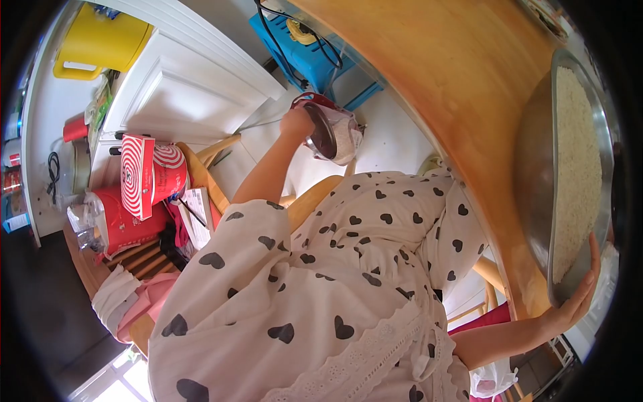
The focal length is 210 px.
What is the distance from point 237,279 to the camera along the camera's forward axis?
168 millimetres

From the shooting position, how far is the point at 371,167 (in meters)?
0.909

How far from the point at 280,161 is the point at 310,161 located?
61.5cm

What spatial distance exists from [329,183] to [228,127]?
60.6 centimetres

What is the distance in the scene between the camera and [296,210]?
0.571 m

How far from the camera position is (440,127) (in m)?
0.174

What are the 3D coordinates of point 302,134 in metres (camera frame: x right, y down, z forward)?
(-0.022, -0.131, 0.402)

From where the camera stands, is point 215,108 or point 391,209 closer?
point 391,209

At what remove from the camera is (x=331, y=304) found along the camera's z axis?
170 mm

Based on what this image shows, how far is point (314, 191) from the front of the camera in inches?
21.91

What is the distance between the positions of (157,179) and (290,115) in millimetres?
397

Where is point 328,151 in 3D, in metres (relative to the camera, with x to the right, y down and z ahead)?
(0.042, -0.135, 0.569)

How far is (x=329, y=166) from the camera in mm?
947

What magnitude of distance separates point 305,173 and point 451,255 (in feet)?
2.452

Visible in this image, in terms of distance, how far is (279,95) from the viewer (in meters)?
0.918

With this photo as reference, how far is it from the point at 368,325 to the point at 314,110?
0.548 metres

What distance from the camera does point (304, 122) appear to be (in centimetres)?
41.4

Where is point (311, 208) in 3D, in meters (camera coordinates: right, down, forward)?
(-0.006, 0.025, 0.572)

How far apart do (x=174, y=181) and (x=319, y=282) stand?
56.5 centimetres
